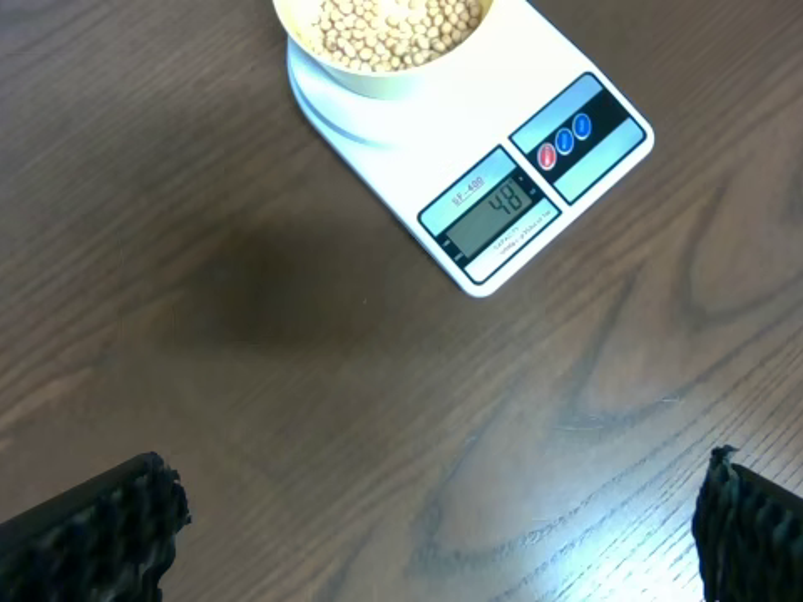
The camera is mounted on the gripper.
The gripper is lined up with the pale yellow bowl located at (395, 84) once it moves 24 millimetres left and 50 millimetres up.
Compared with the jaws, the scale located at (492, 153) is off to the right.
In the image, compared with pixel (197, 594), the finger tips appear higher.
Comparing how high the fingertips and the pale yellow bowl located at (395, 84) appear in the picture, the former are lower.
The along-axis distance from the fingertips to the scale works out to 255 millimetres.
